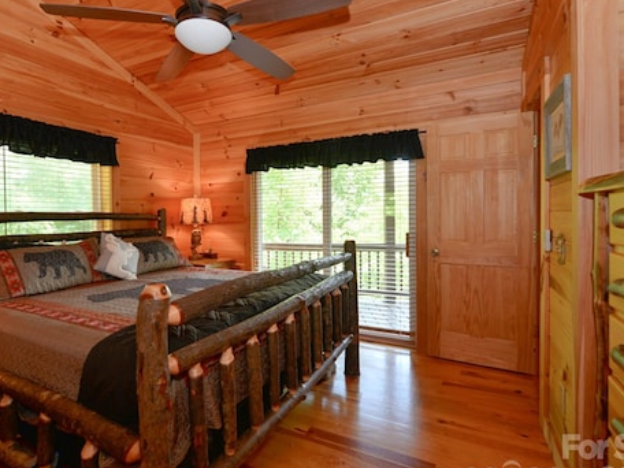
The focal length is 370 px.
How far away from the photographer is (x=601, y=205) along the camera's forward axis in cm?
125

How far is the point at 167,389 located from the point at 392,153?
288 centimetres

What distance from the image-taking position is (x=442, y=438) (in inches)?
86.0

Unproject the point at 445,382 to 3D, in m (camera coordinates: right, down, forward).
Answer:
(0.96, 1.10, 2.91)

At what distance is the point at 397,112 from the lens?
348 cm

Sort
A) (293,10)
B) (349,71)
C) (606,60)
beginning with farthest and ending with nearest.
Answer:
(349,71), (293,10), (606,60)

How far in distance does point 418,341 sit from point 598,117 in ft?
8.10

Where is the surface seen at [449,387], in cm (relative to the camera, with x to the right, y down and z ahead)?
(96, 110, 282)

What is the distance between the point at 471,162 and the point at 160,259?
2.77 m

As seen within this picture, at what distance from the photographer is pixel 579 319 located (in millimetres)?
1570

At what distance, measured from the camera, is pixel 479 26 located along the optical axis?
9.05ft

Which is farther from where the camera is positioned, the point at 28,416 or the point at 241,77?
the point at 241,77

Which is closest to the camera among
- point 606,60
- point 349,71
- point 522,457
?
point 606,60

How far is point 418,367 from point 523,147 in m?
1.94

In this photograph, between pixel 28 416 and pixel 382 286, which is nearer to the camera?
pixel 28 416

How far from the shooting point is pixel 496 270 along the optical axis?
3.24 metres

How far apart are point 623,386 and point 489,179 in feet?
7.75

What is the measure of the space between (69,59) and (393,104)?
291 centimetres

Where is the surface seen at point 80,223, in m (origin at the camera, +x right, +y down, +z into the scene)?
(-2.14, -0.10, 3.10)

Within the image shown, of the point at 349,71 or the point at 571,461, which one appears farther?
the point at 349,71

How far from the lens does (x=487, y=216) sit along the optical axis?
3.23 metres

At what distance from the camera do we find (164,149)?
12.9 ft

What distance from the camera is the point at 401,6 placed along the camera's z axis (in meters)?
2.59
